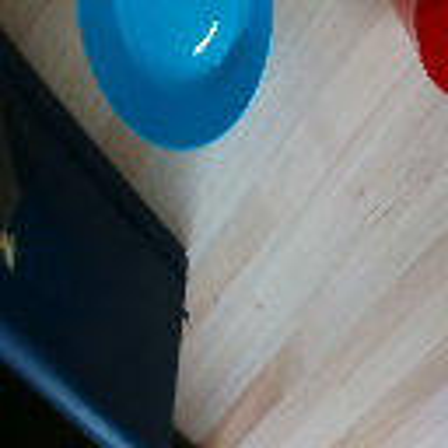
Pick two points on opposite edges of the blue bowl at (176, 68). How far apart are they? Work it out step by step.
True size ≈ 10.8 cm
Edge pixels: (96, 75), (260, 75)
Apparent size = 260 − 96 = 164 px
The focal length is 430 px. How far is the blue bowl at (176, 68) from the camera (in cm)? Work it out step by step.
Distance = focal length × true size / apparent size = 430 × 10.8 / 164 = 28.3 cm
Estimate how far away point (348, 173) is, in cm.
33.5
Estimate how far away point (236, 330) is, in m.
0.388
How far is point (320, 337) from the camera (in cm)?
38.9
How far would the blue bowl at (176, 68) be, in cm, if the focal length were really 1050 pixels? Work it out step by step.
Distance = focal length × true size / apparent size = 1050 × 10.8 / 164 = 69.1 cm
